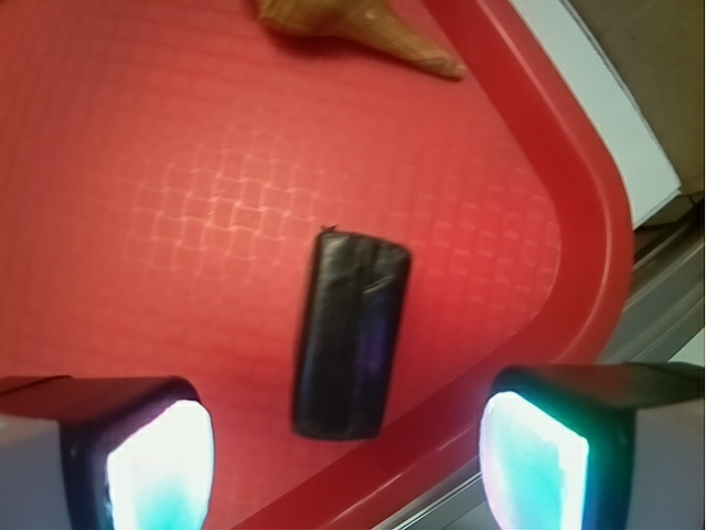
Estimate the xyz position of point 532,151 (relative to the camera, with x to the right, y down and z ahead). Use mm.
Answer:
(71, -43, 128)

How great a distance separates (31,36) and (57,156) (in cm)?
4.9

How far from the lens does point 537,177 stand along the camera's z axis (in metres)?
0.130

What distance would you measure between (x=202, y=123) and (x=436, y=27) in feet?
0.299

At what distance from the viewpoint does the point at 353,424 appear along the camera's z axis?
0.269 ft

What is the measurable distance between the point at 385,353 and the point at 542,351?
0.068 meters

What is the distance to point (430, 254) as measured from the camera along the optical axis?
5.00 inches

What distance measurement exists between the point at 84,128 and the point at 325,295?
4.21 inches

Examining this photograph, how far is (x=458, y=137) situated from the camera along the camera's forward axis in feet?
0.422

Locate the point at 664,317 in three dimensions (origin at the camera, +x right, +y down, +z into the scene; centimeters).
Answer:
(13.2, 1.9, 13.4)

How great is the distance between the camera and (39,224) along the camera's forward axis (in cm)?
11.7

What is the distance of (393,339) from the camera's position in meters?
0.084

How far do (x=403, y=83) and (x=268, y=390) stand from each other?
0.117 meters

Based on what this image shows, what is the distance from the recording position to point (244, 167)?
12.3 cm

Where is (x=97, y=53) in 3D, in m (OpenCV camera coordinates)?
(-0.084, -0.076, 0.119)

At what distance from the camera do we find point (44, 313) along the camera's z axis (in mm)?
117

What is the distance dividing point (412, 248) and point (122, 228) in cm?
9.8

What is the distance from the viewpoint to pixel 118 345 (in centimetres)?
11.9
